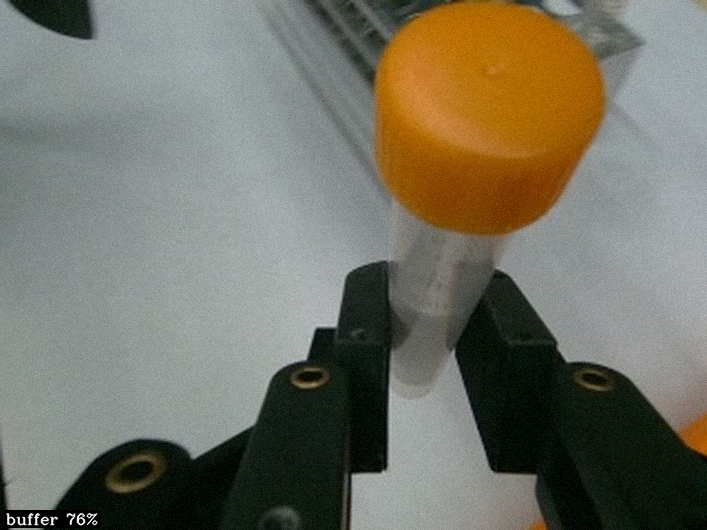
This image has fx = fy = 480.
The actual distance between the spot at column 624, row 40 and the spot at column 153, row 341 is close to 275mm.
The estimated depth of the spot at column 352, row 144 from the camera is 300mm.
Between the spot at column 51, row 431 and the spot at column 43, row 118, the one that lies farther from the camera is the spot at column 43, row 118.
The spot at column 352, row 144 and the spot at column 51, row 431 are 221mm apart.
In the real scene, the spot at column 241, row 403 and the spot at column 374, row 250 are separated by 104mm, point to point.
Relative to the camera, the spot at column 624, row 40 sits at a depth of 221mm.
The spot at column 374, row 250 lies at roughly 265mm from the camera.
